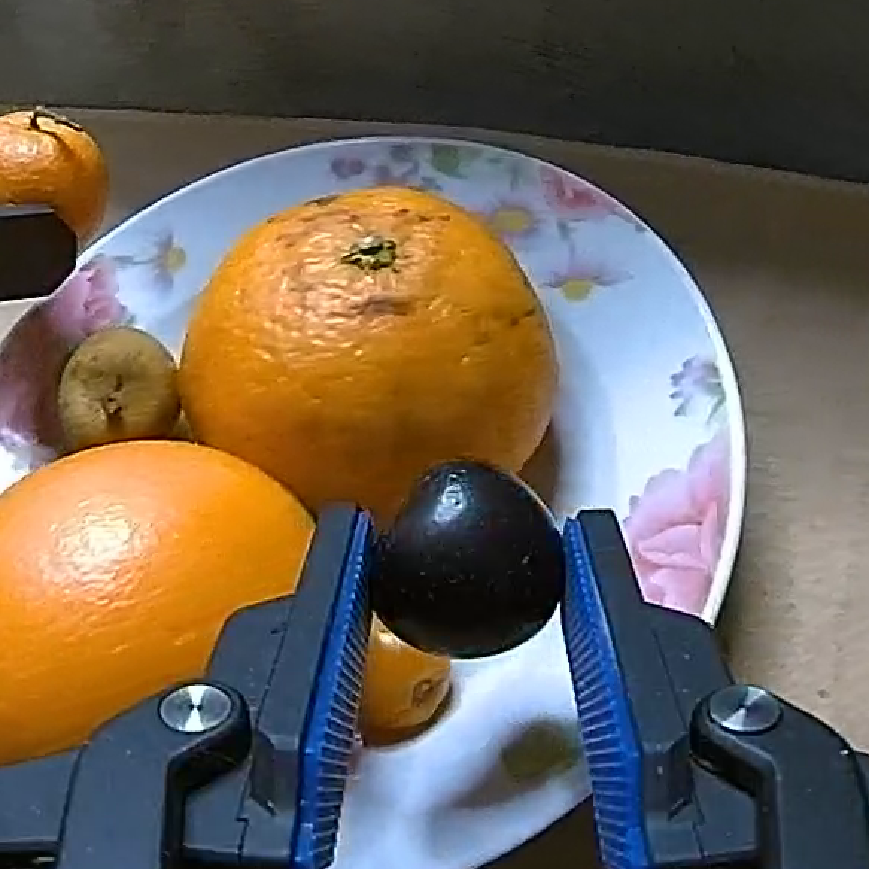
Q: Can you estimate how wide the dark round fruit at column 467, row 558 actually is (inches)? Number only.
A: 0.9
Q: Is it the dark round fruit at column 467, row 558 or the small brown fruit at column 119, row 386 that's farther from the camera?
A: small brown fruit
